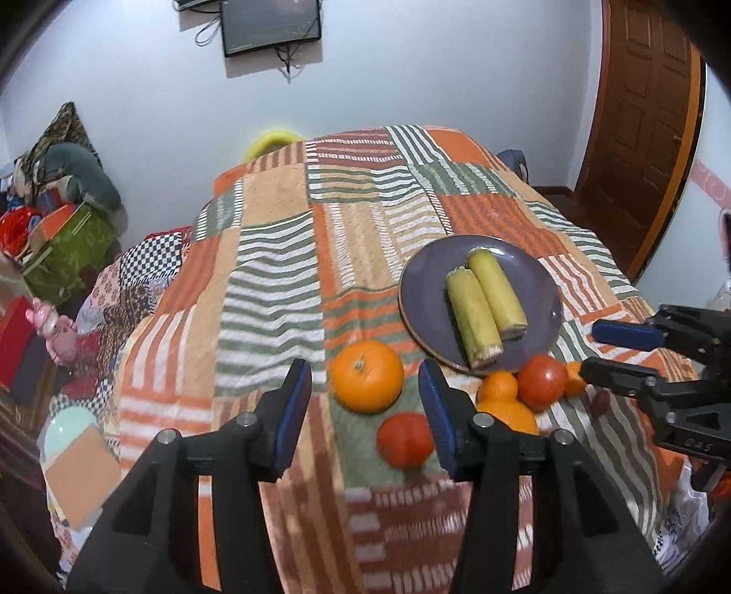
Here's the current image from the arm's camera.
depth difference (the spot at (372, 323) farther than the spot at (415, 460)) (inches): 4.5
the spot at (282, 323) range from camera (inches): 11.9
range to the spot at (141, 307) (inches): 22.5
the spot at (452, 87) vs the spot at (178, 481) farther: spot at (452, 87)
